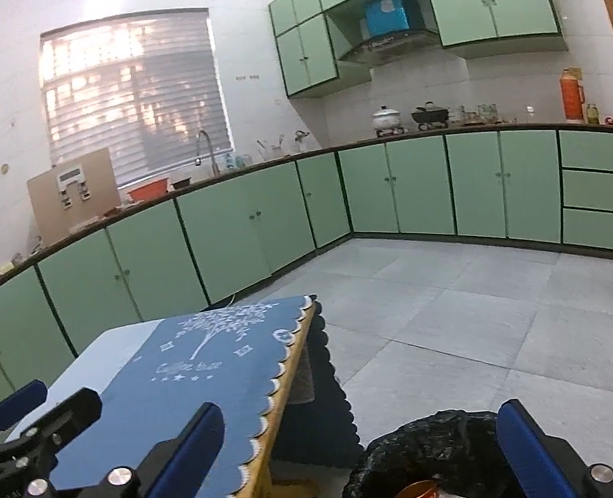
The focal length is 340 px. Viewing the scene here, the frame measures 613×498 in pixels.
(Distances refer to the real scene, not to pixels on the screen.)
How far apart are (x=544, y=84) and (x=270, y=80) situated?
2.293m

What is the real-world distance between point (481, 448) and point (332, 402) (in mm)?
349

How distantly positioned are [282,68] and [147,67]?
4.255 ft

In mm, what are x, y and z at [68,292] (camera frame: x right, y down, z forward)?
(-1269, 159, 1461)

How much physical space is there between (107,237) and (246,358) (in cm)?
154.3

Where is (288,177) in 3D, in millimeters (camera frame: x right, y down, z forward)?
(-135, -517, 2413)

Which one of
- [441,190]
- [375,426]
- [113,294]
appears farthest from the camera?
[441,190]

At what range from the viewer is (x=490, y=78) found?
205.7 cm

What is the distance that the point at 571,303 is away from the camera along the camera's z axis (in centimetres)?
114.5

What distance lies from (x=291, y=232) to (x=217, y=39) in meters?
1.880

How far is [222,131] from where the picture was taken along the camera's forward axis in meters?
2.642

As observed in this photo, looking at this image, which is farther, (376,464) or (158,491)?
(376,464)

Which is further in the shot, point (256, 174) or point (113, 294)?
point (256, 174)

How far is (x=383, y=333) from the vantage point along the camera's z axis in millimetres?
1375

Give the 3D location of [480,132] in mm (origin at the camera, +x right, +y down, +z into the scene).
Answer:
(1017, -756, 1808)

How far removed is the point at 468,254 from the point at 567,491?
212.4 centimetres

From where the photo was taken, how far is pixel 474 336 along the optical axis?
116.4cm

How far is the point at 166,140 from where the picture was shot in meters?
2.335

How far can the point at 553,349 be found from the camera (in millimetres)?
935

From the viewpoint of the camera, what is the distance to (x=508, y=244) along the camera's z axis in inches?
75.21

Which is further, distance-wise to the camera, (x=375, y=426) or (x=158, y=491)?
(x=375, y=426)

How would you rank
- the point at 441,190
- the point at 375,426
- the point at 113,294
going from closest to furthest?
the point at 375,426 < the point at 113,294 < the point at 441,190

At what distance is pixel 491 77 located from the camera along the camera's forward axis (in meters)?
2.048
